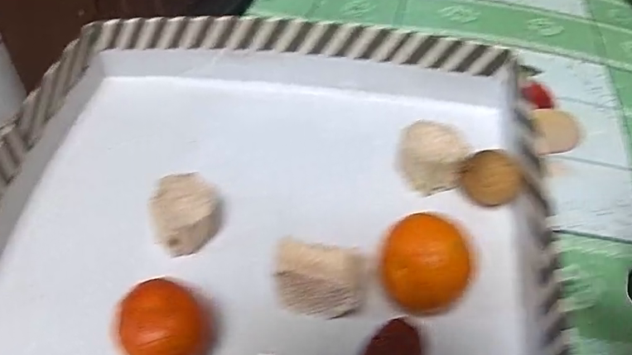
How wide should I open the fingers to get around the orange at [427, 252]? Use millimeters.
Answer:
Around 31 mm.
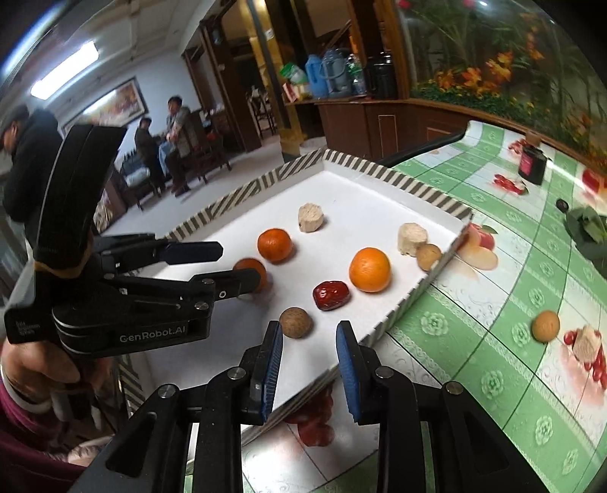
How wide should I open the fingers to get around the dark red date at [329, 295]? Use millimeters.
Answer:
Around 27 mm.
